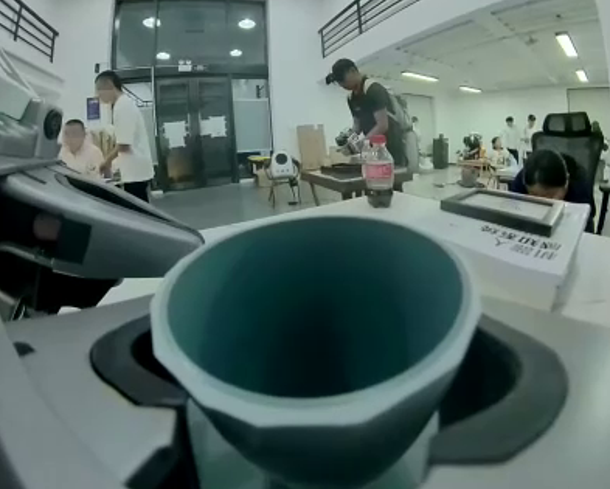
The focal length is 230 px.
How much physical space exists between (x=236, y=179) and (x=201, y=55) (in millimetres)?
3002

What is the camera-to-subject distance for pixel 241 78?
14.215 ft

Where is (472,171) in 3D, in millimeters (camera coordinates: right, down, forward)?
(3754, -1434, 4356)

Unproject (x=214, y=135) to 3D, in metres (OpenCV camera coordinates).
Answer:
(-2.058, -2.343, 4.655)

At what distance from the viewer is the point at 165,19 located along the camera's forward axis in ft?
10.259

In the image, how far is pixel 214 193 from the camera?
440.2 centimetres

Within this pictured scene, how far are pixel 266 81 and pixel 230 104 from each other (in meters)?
1.053

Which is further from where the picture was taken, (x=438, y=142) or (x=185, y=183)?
(x=438, y=142)

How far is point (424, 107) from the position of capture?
534.4 centimetres

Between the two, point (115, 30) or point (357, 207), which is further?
point (115, 30)

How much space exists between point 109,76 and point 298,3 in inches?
212.97

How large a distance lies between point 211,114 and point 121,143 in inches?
155.55

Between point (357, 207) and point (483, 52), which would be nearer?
point (357, 207)

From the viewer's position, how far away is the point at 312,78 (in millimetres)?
4677

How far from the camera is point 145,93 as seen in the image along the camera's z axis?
3.688m

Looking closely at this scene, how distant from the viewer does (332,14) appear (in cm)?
364.8

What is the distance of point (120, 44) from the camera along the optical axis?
3016mm
